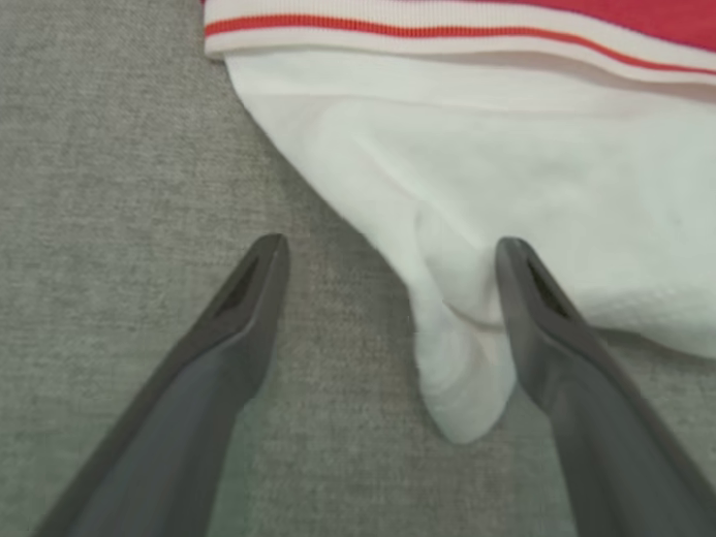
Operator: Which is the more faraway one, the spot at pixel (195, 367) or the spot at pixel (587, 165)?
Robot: The spot at pixel (587, 165)
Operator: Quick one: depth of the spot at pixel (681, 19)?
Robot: 12.5 centimeters
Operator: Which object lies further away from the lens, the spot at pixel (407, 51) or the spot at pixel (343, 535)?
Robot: The spot at pixel (407, 51)
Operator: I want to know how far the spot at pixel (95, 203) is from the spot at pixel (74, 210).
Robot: 0.4 centimeters
